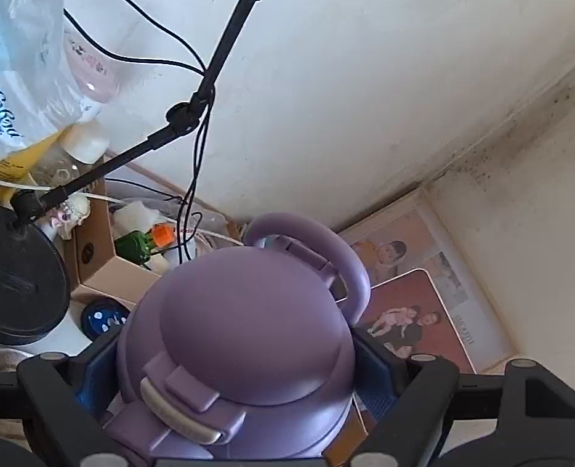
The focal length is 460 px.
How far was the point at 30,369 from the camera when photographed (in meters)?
0.08

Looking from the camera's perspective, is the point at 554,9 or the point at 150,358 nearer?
the point at 150,358

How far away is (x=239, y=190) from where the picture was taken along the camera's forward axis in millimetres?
743

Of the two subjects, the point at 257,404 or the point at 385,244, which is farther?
the point at 385,244

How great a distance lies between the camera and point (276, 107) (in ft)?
2.09

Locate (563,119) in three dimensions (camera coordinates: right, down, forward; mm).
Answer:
(544, -213, 763)

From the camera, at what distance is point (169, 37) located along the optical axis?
1.628ft

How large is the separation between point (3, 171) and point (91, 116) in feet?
0.38

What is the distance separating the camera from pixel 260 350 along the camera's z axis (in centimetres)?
10.7

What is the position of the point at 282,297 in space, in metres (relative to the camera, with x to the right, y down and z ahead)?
(-0.001, 0.016, 0.114)

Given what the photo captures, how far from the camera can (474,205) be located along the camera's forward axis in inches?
32.31

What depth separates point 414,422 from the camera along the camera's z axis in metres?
0.07

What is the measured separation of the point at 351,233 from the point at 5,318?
0.66m

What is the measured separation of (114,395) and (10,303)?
36.2 centimetres

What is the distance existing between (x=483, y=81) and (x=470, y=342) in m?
0.45

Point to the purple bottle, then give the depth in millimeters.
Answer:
(242, 351), 106 millimeters

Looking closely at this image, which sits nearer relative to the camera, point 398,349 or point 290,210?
point 398,349

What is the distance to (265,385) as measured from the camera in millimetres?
104
